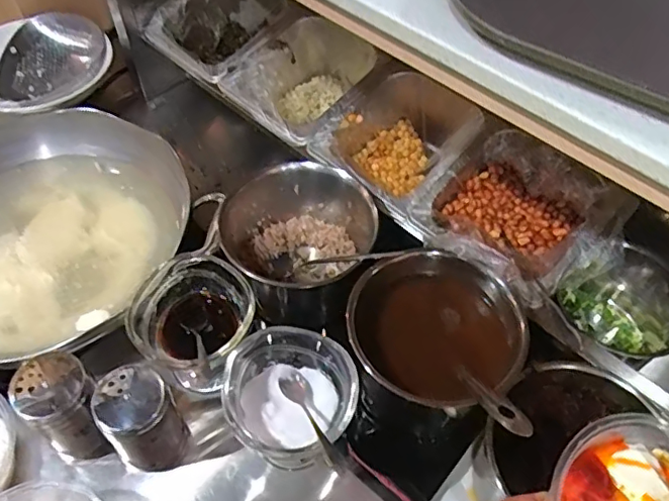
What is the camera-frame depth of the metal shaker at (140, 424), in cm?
52.8
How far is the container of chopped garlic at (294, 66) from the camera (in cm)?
75.8
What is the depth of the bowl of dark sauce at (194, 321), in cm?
55.5
